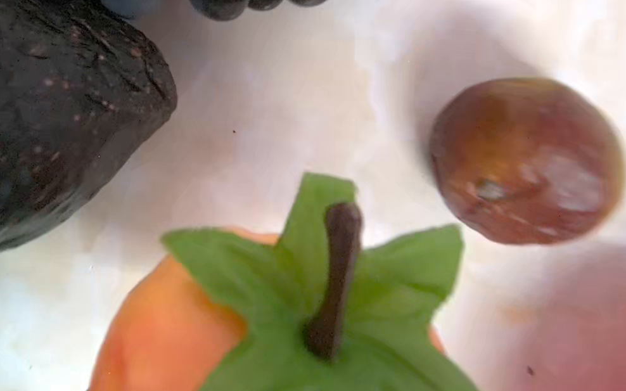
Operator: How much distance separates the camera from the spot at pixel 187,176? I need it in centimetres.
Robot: Around 14.1 cm.
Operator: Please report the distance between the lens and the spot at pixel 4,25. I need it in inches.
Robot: Around 3.2 in.
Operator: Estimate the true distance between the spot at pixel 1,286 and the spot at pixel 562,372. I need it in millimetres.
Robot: Around 208 mm.
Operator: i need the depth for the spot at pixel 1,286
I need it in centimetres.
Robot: Around 12.9 cm.
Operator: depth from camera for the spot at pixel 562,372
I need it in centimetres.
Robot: Around 19.0 cm.
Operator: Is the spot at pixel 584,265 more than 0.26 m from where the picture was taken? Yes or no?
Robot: No.
